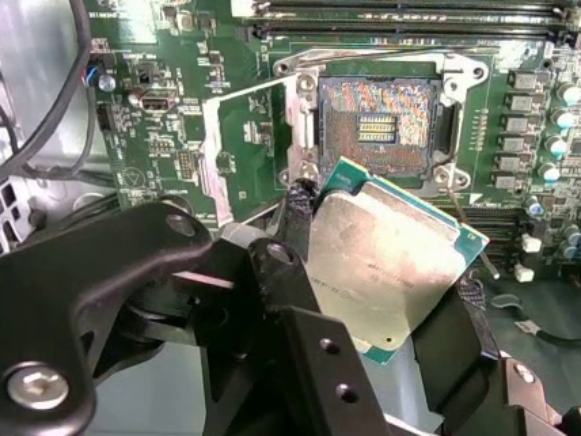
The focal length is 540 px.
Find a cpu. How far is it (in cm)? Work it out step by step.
Location: (387, 260)
Edges: (310, 229), (437, 301)
Apparent size = √((437 - 310)² + (301 - 229)²) = 146 px
Physical size ≈ 3.9 cm
Depth = focal length · physical size / apparent size = 540 · 3.9 / 146 = 14.4 cm
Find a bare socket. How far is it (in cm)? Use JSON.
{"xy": [376, 126], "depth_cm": 27.2}
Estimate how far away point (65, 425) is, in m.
0.062
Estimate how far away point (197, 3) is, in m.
0.243
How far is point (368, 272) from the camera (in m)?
0.142
